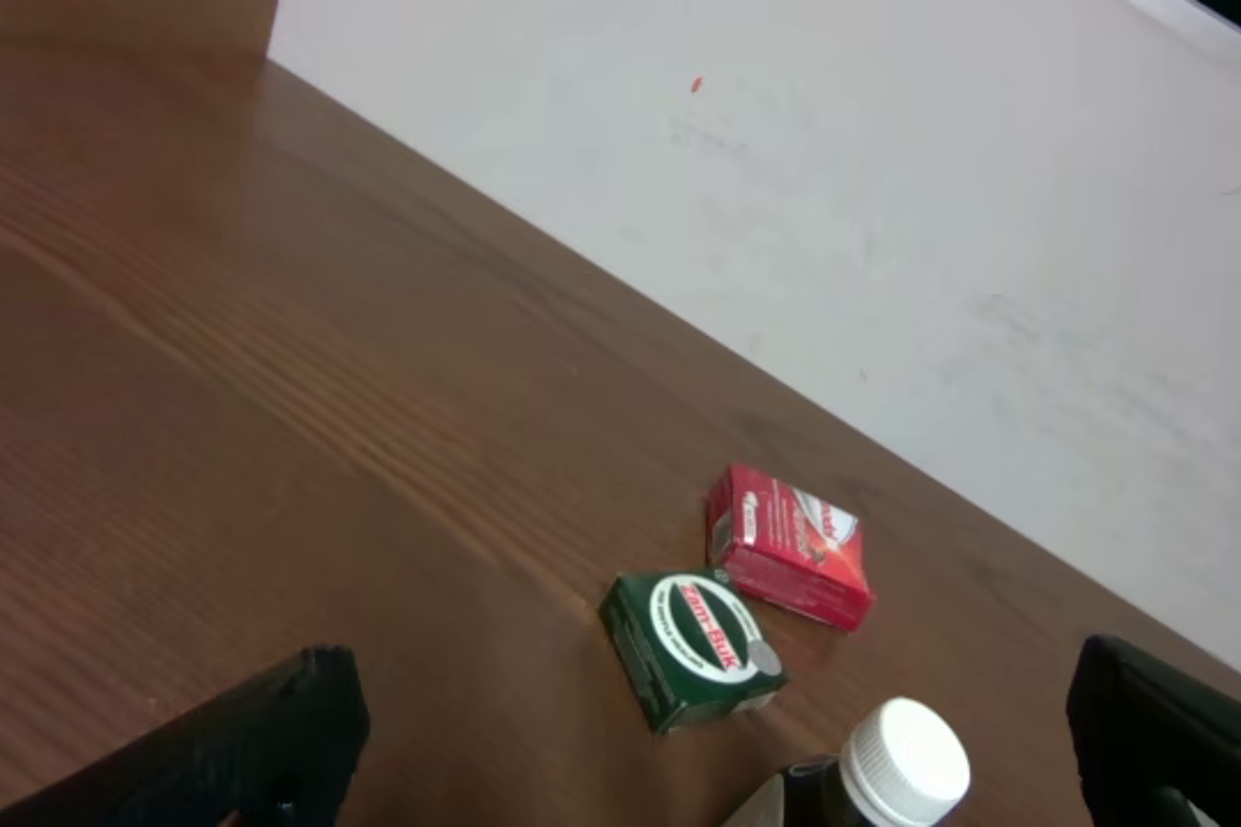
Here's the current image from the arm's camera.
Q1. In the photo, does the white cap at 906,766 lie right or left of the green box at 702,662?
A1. right

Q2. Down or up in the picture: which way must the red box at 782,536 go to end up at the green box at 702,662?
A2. down

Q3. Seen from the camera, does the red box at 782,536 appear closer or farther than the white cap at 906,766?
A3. farther

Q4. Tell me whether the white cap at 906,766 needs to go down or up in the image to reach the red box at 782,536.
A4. up

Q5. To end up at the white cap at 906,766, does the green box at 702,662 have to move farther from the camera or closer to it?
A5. closer

